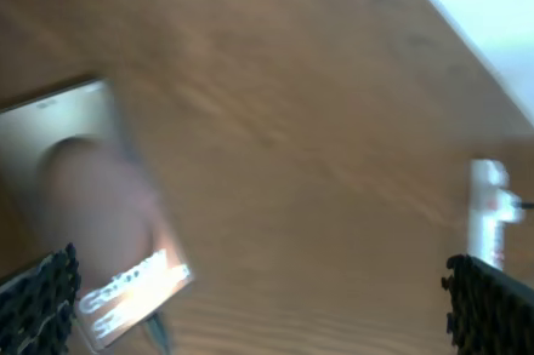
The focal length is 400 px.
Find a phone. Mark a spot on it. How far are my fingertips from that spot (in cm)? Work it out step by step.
Where the fingertips would meet: at (268, 277), depth ≈ 9.5 cm
Phone: at (55, 141), depth ≈ 23.9 cm
Forward = object depth − fingertip depth = 23.9 − 9.5 = 14.4 cm
Right of the fingertips ≈ -13.1 cm
Down from the fingertips ≈ -3.2 cm
Distance = √(forward² + right² + down²) = √(14.4² + (-13.1)² + (-3.2)²) = 19.7 cm
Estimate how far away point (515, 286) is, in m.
0.075
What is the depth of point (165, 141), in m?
0.300
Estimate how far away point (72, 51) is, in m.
0.259
